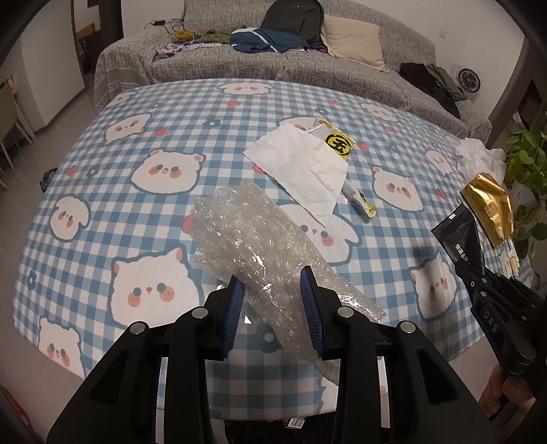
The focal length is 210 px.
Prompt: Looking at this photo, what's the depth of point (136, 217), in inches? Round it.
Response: 8 inches.

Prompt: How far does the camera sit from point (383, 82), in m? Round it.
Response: 0.76 meters.

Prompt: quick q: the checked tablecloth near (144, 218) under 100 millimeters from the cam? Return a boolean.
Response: False

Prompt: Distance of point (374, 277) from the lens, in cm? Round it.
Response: 21 centimeters.

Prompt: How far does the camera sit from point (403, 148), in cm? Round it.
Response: 35 centimeters.

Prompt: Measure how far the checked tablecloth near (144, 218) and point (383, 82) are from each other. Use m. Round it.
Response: 1.13 meters.

